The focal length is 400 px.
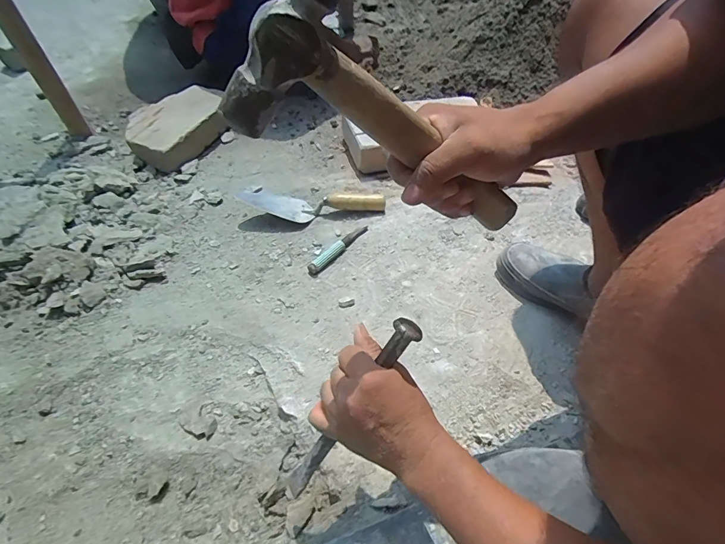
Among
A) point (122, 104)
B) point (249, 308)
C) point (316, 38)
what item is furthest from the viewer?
point (122, 104)

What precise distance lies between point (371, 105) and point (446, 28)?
140.1 centimetres

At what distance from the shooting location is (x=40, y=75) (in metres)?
1.00

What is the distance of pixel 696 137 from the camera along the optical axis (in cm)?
37.2

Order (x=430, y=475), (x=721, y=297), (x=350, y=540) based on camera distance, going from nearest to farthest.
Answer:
1. (x=721, y=297)
2. (x=430, y=475)
3. (x=350, y=540)

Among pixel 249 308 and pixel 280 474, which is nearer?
pixel 280 474

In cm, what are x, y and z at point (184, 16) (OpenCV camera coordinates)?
(-51.8, -74.3, 115.4)

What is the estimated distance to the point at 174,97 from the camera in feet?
3.63

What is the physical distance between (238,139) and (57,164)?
0.45 m

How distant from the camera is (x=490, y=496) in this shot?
282mm

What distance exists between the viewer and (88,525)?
1.570 feet

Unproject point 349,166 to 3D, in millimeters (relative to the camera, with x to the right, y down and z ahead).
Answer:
(-34, -269, 1014)

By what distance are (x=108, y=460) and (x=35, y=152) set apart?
0.94 metres

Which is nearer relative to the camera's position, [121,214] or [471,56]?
[121,214]

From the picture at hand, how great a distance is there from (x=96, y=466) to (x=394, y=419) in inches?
17.30

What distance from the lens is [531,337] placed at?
2.015 ft

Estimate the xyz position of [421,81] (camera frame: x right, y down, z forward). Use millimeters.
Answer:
(191, -623, 1293)

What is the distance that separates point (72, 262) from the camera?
68.1 centimetres

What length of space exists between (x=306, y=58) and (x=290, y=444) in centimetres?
46.0

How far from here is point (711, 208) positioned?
0.374ft

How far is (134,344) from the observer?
621mm

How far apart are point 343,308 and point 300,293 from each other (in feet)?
0.28

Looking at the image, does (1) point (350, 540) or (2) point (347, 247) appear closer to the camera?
(1) point (350, 540)
